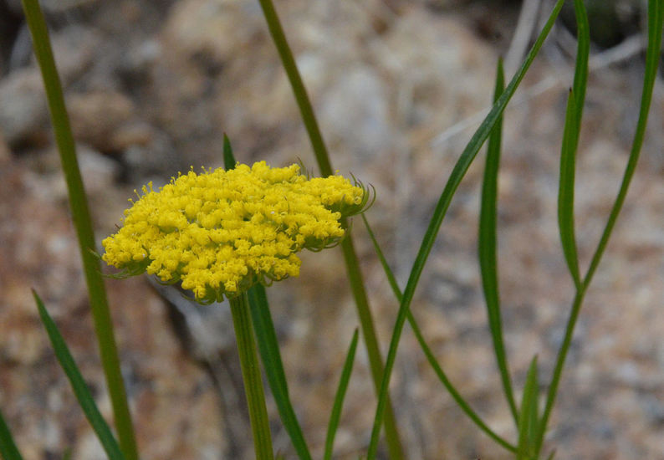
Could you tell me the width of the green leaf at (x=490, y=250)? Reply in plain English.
To fit around the green leaf at (x=490, y=250), the fingers should spread 0.1 inches.
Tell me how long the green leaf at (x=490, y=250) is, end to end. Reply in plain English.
Taking its longest dimension, the green leaf at (x=490, y=250) measures about 1.8 inches.
